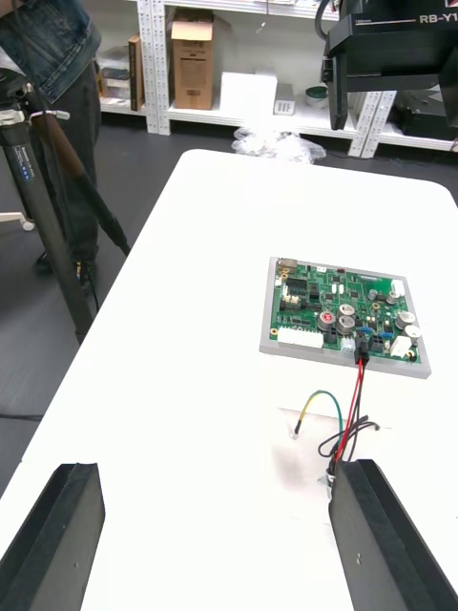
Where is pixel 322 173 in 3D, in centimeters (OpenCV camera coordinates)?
(26.0, -35.4, 100.9)

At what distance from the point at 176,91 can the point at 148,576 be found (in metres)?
2.583

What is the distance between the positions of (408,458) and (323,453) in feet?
0.374

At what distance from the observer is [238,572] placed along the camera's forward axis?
1.325 ft

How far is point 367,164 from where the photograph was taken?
2.408 metres

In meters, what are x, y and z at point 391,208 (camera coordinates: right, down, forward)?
(0.401, -0.231, 0.901)

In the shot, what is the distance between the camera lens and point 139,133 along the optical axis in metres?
2.476

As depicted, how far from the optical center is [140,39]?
2155 mm

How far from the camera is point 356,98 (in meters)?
2.449

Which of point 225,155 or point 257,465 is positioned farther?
point 225,155

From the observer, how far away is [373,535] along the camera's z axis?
0.266 feet

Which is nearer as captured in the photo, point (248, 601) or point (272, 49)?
point (248, 601)

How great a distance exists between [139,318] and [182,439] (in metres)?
0.229

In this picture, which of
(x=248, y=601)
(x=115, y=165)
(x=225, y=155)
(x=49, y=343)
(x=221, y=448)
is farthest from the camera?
(x=115, y=165)

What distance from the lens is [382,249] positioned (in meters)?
0.783

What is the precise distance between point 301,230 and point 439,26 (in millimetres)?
519

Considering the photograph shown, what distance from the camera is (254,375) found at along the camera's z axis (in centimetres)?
57.0

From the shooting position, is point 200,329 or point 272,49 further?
point 272,49

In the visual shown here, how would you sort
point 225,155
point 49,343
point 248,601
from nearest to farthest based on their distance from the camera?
point 248,601, point 225,155, point 49,343

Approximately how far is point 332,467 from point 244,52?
266.6 cm

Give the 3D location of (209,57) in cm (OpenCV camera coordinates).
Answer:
(-9.8, -147.4, 221.7)

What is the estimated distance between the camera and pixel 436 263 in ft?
2.502

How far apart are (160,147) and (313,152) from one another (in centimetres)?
95.5
